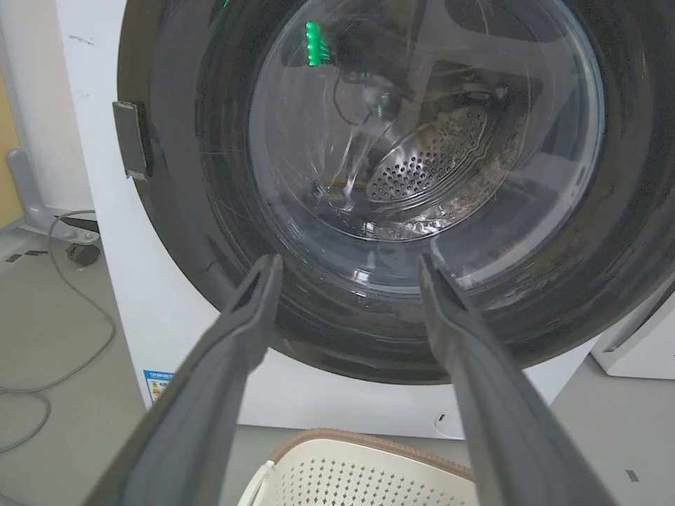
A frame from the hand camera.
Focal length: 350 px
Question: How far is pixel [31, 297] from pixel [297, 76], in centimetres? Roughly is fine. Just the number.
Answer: 82

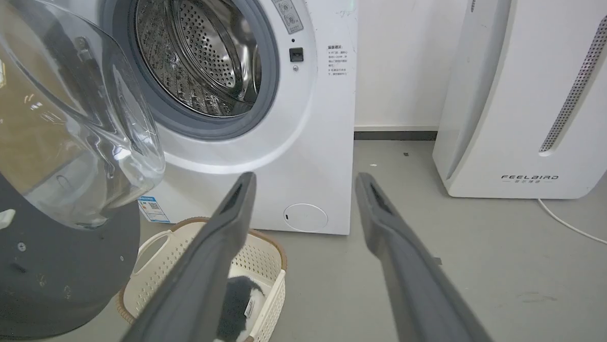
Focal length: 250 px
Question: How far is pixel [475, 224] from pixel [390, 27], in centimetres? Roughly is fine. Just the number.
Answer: 63

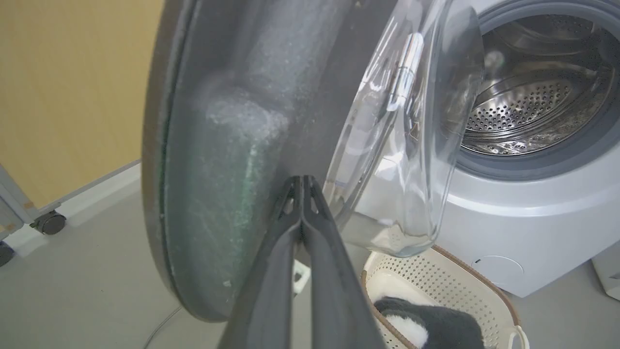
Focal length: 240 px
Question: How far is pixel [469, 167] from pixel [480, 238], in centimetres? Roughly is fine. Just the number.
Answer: 19

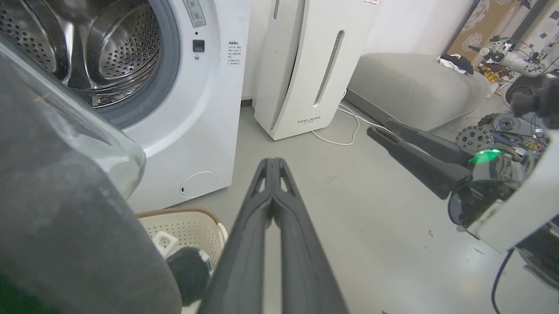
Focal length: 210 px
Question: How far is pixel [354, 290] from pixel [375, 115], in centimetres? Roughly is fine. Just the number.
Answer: 101

